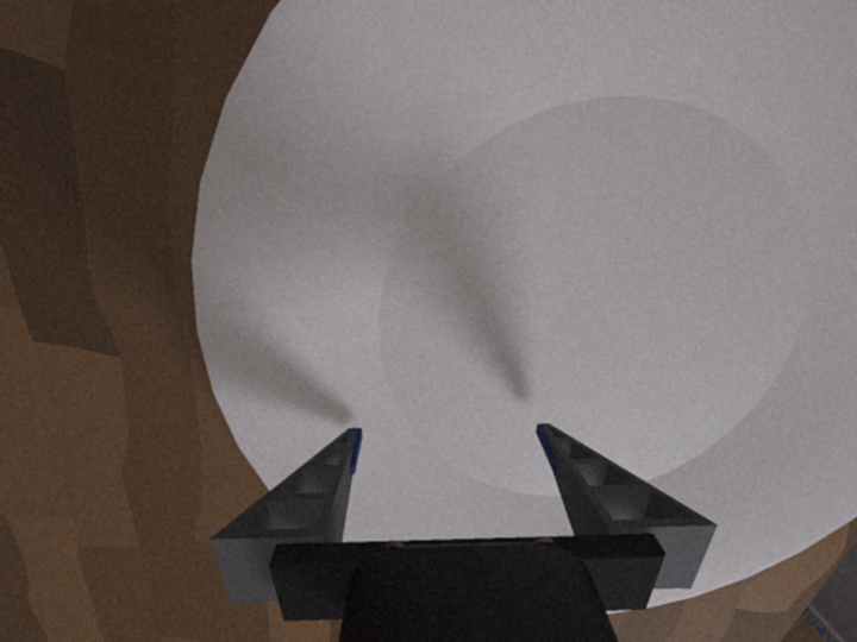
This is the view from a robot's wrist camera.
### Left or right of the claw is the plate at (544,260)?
right

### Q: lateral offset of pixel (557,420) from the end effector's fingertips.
right by 45 mm

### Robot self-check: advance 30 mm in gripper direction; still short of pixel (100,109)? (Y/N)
N

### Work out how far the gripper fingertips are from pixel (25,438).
about 181 mm

